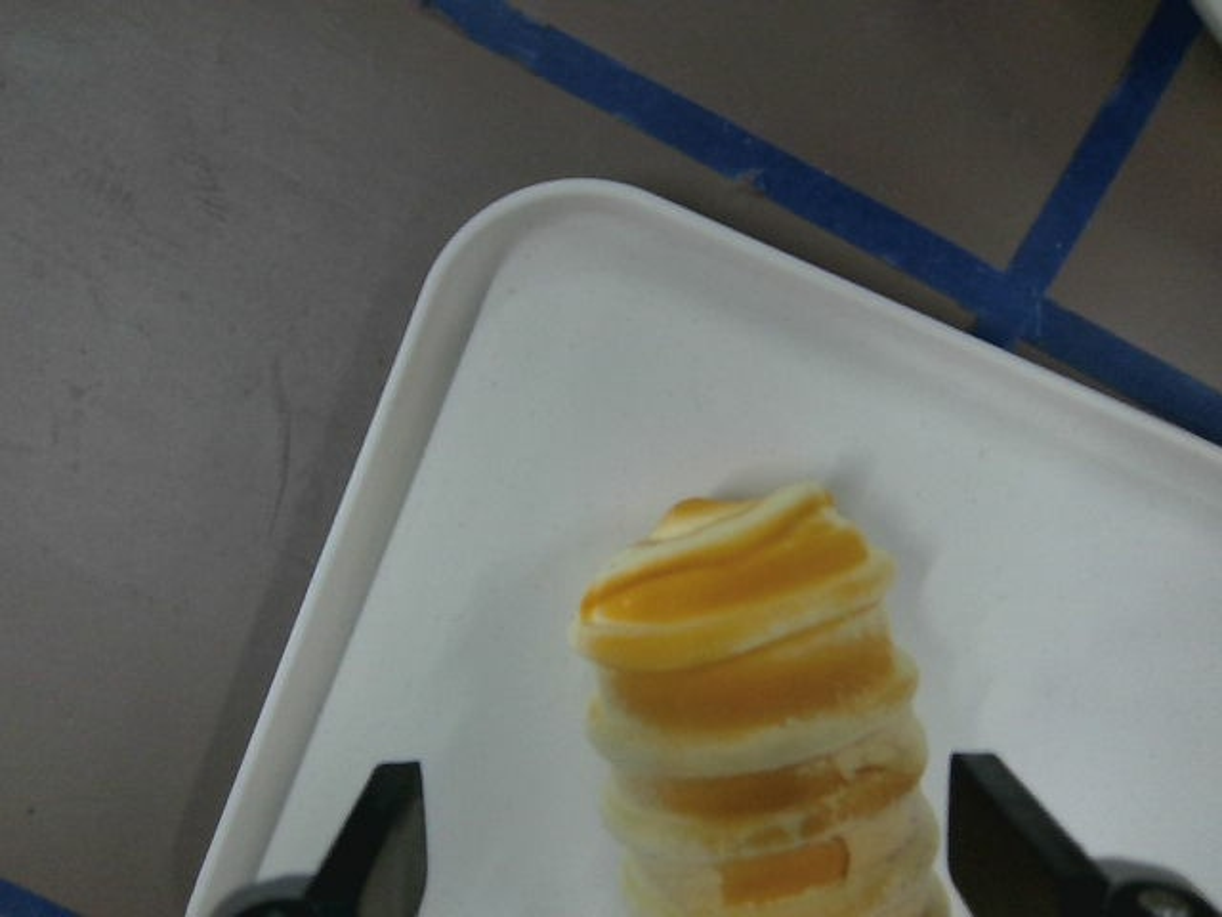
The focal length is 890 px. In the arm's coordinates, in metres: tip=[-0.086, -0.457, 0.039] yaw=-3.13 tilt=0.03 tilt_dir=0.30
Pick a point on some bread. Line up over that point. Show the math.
Bread: at (755, 652)
Going straight down, the gripper lands at: (679, 771)
Error right in the image ≈ 0.014 m
Error up in the image ≈ 0.021 m
Image right, in the arm's axes = (cos(yaw), sin(yaw)) = (cos(-3.13), sin(-3.13)) = (-1.000, -0.012)
Image up, in the arm's axes = (-sin(yaw), cos(yaw)) = (0.012, -1.000)
Move = error right × image right + error up × image up = 0.014 × (-1.000, -0.012) + 0.021 × (0.012, -1.000) = (-0.014, -0.021) m
Goal = tip + move = (-0.086, -0.457) + (-0.014, -0.021) = (-0.100, -0.478) m
Distance to move = √((-0.014)² + (-0.021)²) = 0.025 m
Lined up before the move (within 0.02 m)? 0.025 ≥ 0.02, so no
